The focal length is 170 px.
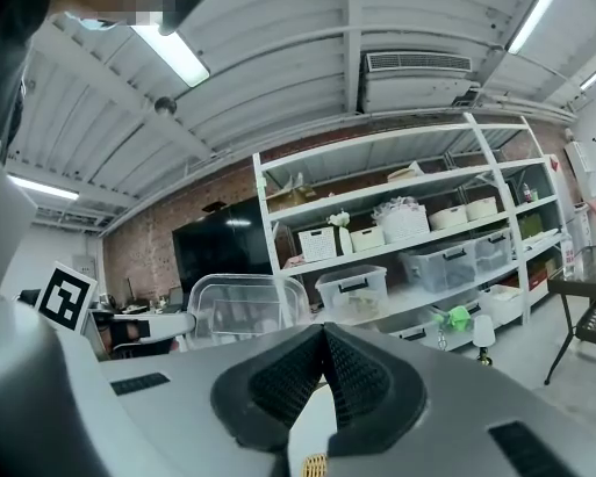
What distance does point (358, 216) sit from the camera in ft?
5.631

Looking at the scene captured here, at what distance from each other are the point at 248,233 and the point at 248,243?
0.081 m

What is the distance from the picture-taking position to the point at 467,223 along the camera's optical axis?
0.939 m

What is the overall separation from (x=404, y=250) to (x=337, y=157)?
42.34 inches

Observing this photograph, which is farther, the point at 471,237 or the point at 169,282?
the point at 169,282

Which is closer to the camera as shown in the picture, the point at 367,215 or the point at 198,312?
the point at 198,312

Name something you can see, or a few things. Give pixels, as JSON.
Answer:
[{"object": "clear plastic tub", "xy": [242, 308]}]

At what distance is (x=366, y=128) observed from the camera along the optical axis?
1855mm

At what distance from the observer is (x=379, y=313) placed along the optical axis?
3.050 feet

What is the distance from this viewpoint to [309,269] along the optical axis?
3.919 ft

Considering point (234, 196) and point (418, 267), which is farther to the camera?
point (234, 196)

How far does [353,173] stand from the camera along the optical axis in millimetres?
1785

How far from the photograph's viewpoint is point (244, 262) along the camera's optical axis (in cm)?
153.3

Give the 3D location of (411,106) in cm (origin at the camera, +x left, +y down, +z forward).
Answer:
(-134.3, -166.2, 157.6)

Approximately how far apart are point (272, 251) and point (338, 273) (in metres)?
0.586

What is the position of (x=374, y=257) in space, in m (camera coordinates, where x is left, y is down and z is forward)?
(-0.758, 0.187, 1.626)

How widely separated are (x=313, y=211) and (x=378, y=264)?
0.873 meters

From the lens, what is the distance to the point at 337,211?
1498 millimetres
